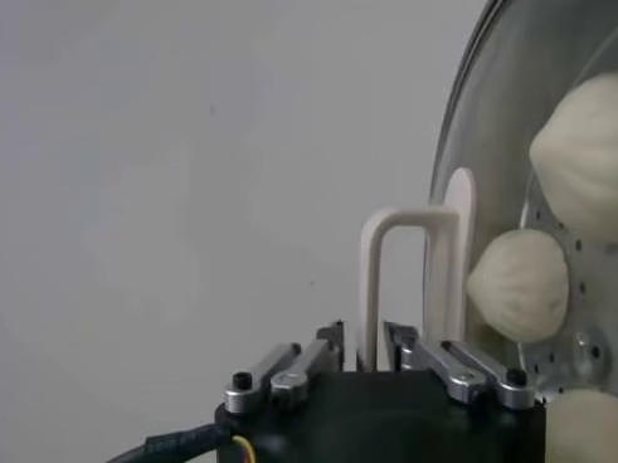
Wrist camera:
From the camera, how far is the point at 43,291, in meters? Looks like 0.599 m.
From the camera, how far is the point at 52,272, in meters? Looks like 0.594 m.
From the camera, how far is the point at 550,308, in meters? Looks like 0.239 m.
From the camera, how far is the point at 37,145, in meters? Looks like 0.571 m.
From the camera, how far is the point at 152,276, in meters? Looks like 0.587 m.
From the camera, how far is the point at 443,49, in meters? Looks like 0.522 m.
